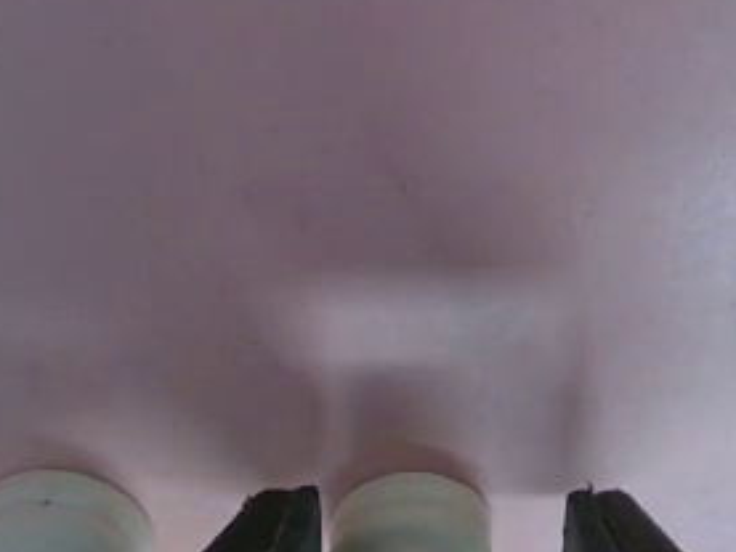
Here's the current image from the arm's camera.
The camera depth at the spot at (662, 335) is four inches.
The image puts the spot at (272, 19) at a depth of three inches.
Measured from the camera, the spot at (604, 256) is three inches away.
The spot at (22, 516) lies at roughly four inches from the camera.
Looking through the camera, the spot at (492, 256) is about three inches away.
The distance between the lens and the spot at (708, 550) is four inches.
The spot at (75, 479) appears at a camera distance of four inches.
